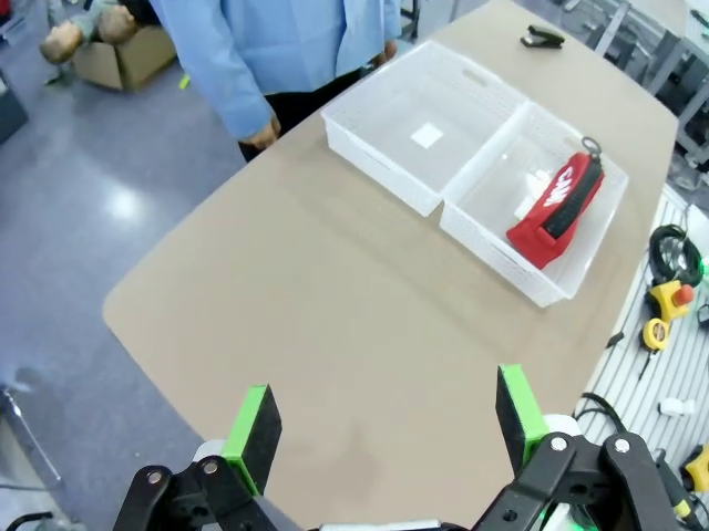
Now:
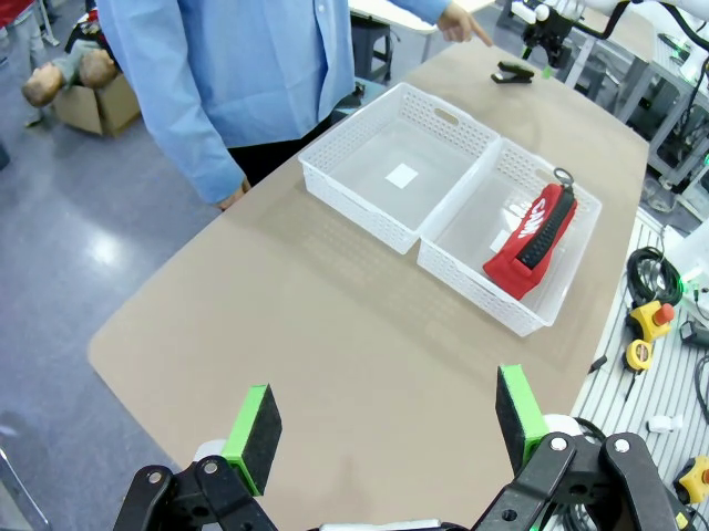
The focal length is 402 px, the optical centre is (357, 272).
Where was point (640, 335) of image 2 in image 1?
[658, 314]
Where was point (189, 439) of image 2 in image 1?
[203, 398]
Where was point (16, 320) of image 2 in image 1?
[33, 276]
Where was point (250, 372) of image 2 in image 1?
[267, 331]
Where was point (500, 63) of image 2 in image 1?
[530, 27]
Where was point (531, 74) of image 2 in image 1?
[561, 40]
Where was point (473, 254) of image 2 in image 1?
[497, 220]
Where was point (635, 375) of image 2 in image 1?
[650, 354]
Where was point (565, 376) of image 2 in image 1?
[582, 351]
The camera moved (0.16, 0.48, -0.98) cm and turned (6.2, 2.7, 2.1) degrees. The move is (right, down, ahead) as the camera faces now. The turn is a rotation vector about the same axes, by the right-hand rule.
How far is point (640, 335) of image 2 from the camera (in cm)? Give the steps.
In image 1: (658, 314)
Lens distortion: too large to triangulate
Depth: about 69.8 cm
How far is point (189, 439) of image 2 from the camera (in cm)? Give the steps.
In image 1: (203, 398)
Lens distortion: too large to triangulate
Depth: about 43.7 cm
